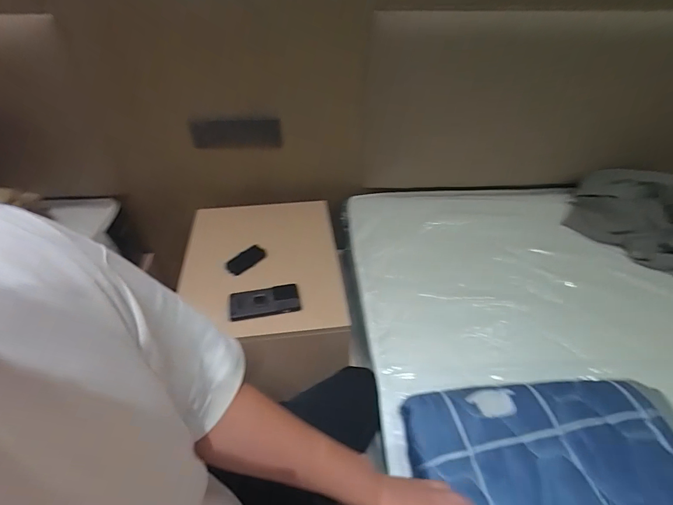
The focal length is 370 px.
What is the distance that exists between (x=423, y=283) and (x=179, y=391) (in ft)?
2.352

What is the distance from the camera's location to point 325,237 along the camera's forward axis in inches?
48.52

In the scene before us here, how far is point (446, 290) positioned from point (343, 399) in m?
0.366

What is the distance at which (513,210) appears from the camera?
3.859 ft

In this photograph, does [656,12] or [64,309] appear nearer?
[64,309]

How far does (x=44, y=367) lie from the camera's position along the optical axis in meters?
0.204

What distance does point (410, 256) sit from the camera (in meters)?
1.041

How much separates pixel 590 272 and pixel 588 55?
0.612m

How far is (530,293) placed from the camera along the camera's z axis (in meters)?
0.922

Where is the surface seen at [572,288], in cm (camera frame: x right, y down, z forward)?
(59.5, 9.0, 94.2)

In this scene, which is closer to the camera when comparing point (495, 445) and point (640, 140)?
point (495, 445)

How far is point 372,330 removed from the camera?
86.2 cm

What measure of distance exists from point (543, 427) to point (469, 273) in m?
0.440

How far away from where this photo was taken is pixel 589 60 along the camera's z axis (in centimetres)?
106.8

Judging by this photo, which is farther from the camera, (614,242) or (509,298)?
(614,242)

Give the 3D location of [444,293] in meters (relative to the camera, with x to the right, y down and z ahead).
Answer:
(0.266, 0.100, 0.927)

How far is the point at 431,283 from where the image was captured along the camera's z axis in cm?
95.8

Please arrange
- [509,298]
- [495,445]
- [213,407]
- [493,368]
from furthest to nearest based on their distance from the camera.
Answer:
[509,298] > [493,368] > [495,445] > [213,407]

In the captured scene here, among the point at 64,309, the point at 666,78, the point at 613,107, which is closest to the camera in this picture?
the point at 64,309

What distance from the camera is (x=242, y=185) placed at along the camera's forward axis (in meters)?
1.262

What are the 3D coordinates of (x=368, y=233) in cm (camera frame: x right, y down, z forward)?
(9.5, -5.6, 110.2)

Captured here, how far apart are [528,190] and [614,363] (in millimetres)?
664

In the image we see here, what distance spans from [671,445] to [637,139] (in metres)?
1.022
